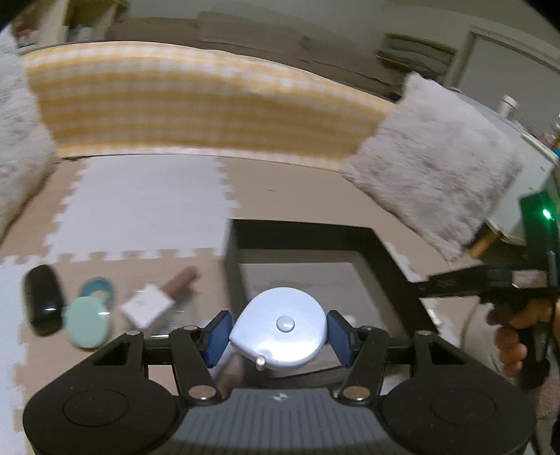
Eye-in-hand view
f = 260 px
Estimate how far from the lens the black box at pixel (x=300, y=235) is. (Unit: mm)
317 mm
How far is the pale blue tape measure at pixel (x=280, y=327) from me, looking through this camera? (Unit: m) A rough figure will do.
0.13 m
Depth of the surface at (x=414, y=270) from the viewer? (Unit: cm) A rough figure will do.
43 cm
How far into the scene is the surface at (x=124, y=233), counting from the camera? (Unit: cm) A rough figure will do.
30 cm
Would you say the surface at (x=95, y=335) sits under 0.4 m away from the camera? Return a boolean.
true
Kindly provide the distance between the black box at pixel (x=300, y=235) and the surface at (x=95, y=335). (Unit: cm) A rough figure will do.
25 cm
